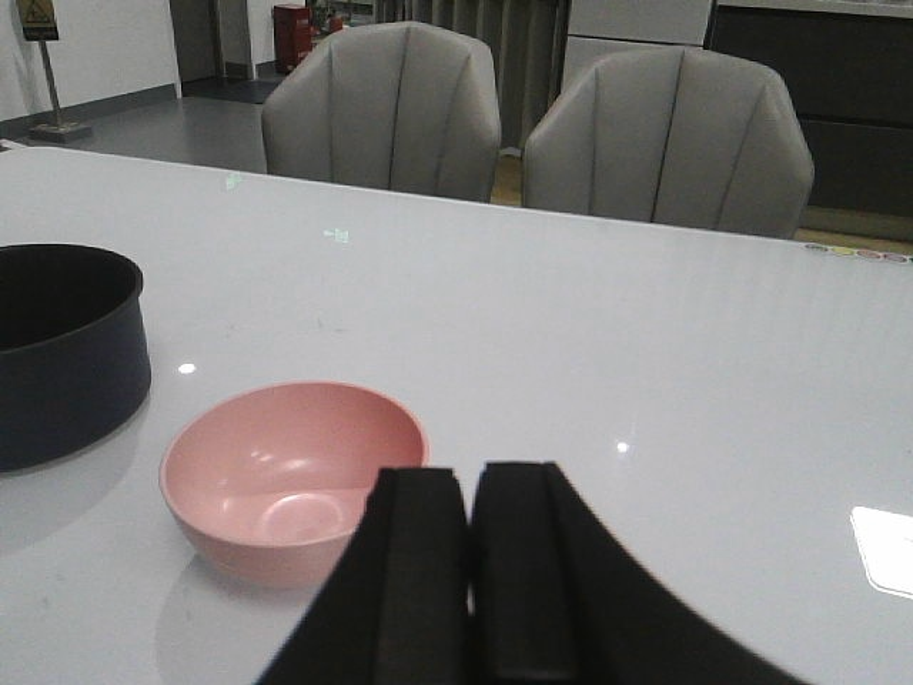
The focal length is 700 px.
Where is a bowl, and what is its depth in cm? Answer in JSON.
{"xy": [267, 478], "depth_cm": 40.6}
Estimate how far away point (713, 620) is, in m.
0.360
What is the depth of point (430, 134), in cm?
137.8
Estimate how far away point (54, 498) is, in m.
0.412
